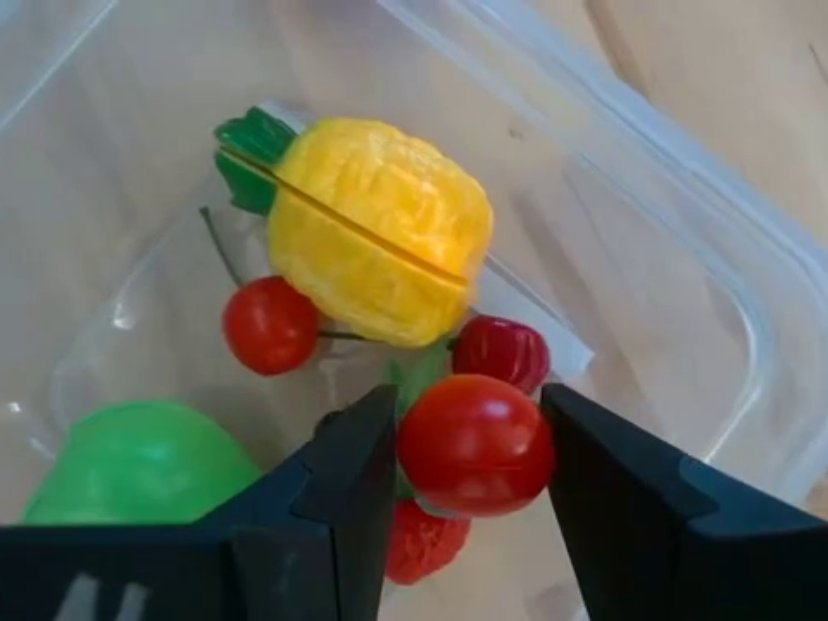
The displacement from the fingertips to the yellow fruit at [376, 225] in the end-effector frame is 0.7 inches left, 1.2 inches up and 0.9 inches forward.
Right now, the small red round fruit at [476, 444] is 0.9 inches from the gripper tips.
